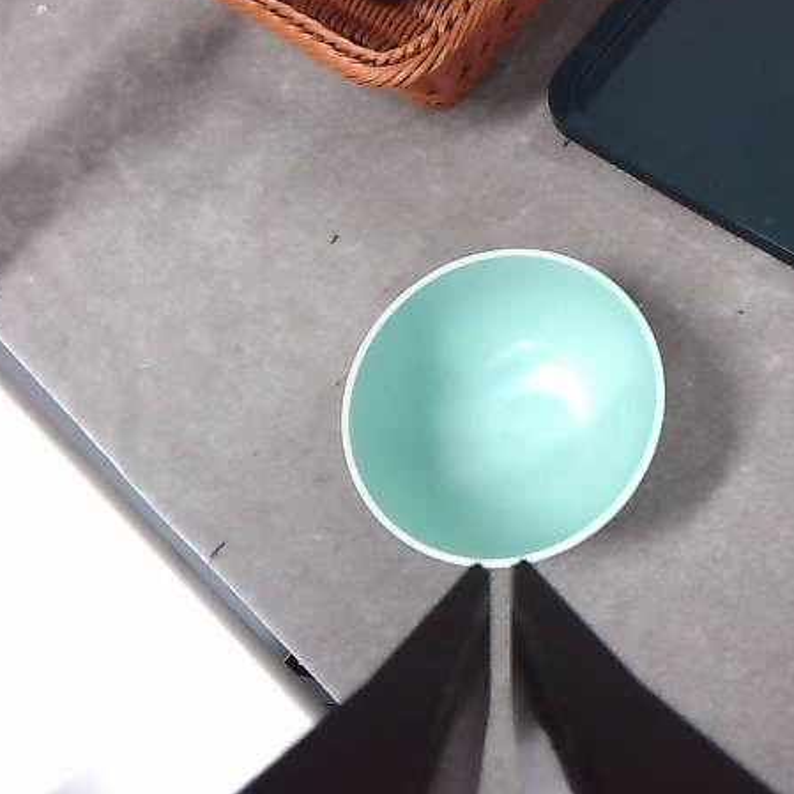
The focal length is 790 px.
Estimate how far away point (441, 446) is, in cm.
33.7
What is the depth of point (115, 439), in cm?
39.2
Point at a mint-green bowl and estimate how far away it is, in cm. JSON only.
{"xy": [504, 404], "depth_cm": 34.2}
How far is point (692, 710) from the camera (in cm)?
28.6
